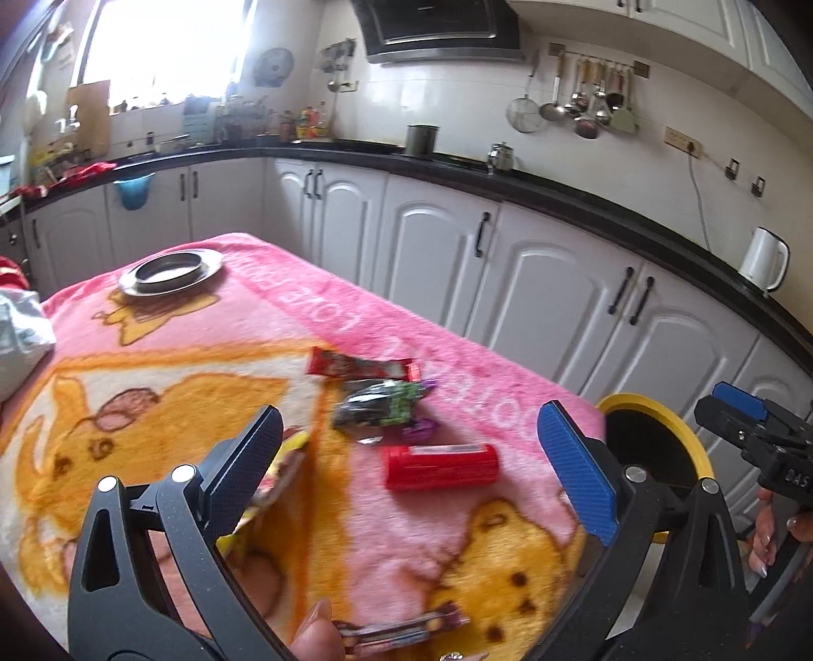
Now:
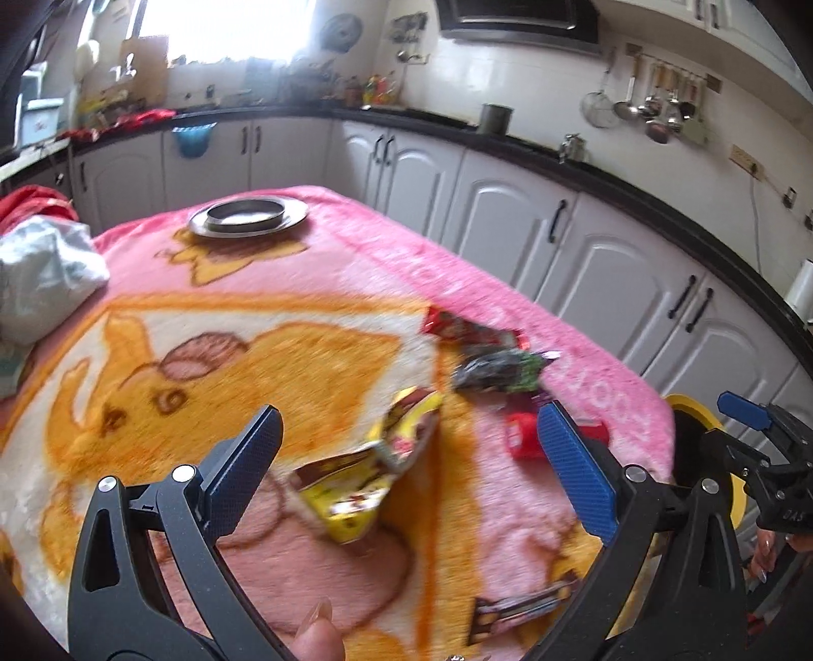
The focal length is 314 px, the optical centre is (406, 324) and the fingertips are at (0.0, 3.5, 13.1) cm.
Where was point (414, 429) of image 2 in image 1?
[277, 467]
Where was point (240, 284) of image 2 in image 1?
[158, 341]
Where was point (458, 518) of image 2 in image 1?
[328, 547]
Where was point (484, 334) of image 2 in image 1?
[367, 368]
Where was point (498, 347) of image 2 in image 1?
[380, 379]
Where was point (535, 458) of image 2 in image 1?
[408, 490]
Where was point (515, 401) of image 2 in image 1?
[389, 434]
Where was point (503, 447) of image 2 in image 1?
[378, 479]
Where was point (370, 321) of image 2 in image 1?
[263, 366]
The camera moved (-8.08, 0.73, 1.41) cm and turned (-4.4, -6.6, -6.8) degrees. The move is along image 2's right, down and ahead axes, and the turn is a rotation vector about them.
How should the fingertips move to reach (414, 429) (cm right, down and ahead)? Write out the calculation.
Match in image 1: (277, 467)
Lens distortion: too large to triangulate
Estimated depth ≈ 18.6 cm
Right of the camera ≈ 0.5 cm
Down from the camera ≈ 6.5 cm
From the fingertips = (right, down, depth) − fingertips = (0.5, 6.5, 18.6) − (0.0, 3.5, 13.1) = (0.5, 3.0, 5.5) cm
Between the fingers? no
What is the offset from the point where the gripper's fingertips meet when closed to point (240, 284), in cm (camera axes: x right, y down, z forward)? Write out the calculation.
Match in image 1: (158, 341)
Lens distortion: too large to triangulate
Estimated depth ≈ 30.4 cm
Right of the camera ≈ -17.9 cm
Down from the camera ≈ -4.2 cm
From the fingertips = (right, down, depth) − fingertips = (-17.9, -4.2, 30.4) − (0.0, 3.5, 13.1) = (-17.9, -7.7, 17.3) cm
Between the fingers? no
